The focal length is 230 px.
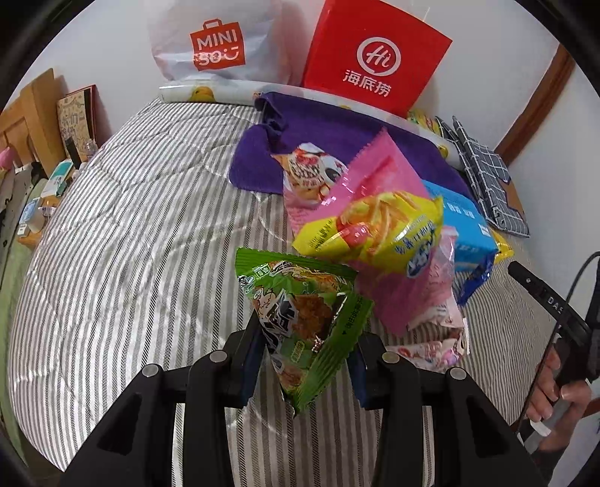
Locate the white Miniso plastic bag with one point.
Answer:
(213, 45)

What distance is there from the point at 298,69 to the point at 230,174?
38.3cm

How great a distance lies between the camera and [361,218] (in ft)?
0.411

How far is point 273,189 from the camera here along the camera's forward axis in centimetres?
21.9

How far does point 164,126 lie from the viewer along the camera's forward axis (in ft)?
0.835

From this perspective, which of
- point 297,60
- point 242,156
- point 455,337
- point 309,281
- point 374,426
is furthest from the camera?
point 297,60

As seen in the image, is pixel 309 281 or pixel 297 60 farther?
pixel 297 60

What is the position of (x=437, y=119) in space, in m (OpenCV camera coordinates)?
(0.369, -0.378, 0.483)

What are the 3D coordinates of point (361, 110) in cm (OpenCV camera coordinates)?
(10.3, -26.2, 35.1)

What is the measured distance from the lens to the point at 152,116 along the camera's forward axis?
263 millimetres

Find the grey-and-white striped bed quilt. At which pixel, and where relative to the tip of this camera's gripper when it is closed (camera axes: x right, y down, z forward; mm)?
[131, 232], offset (-152, -55, 30)

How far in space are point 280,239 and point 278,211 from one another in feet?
0.110

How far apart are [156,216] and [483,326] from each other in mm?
369

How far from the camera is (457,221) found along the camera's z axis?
0.191 m

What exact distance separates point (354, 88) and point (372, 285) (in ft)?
1.360

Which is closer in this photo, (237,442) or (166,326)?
(237,442)

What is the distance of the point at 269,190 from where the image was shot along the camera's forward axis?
21.9cm

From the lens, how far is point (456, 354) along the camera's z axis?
15.0 cm

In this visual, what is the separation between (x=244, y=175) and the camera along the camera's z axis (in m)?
0.210

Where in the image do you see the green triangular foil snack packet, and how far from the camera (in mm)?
[303,318], 78 mm
